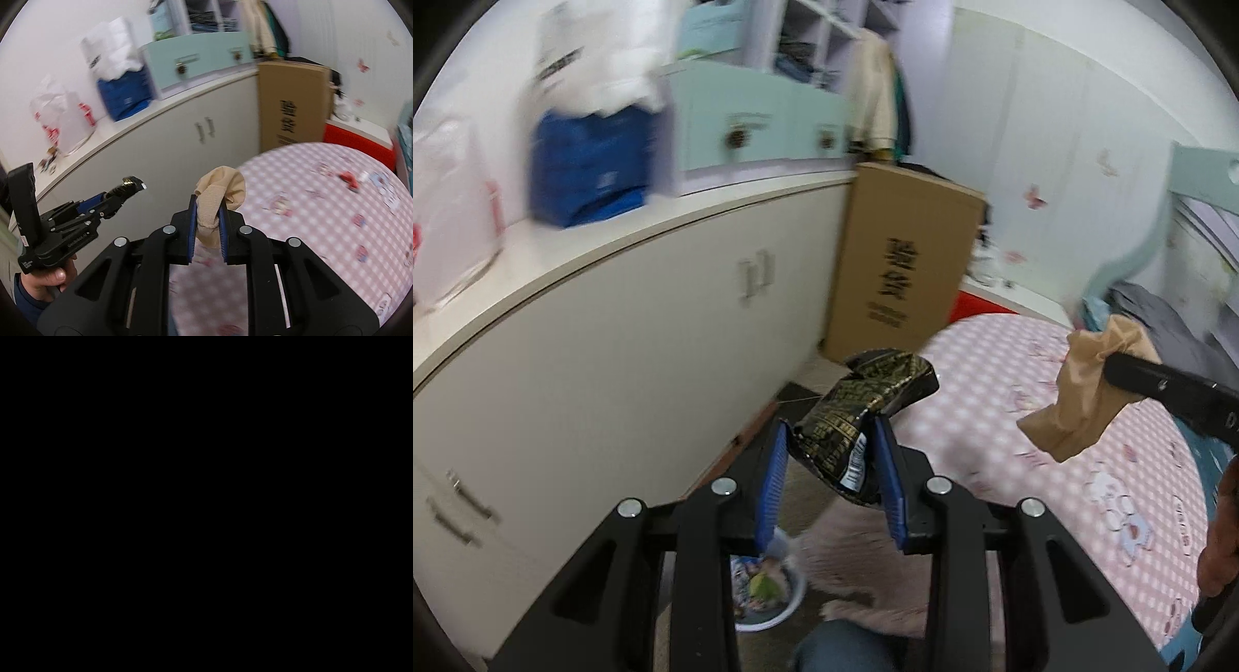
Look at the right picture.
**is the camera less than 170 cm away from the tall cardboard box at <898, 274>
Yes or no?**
yes

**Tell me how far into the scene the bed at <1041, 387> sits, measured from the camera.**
33.2 cm

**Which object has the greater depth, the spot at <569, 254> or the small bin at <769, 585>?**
the small bin at <769, 585>

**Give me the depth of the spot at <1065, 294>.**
141.3 cm

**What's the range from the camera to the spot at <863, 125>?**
97.1 cm

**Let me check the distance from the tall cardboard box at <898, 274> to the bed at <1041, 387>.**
81.0 cm

